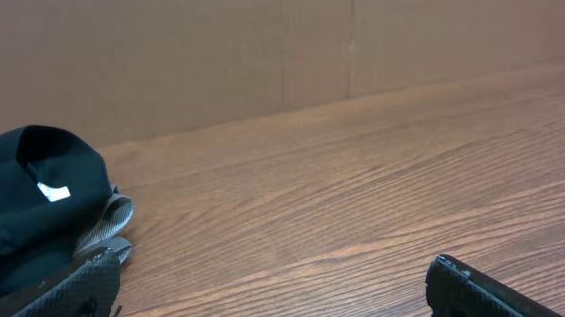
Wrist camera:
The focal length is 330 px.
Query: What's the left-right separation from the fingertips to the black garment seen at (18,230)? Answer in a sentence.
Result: The lateral move that lines the hand up with the black garment seen at (18,230) is 17.6 cm to the left.
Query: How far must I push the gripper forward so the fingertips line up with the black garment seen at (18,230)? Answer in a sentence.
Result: Depth-wise, along the approach, the black garment seen at (18,230) lies in front of the fingers by 10.2 cm.
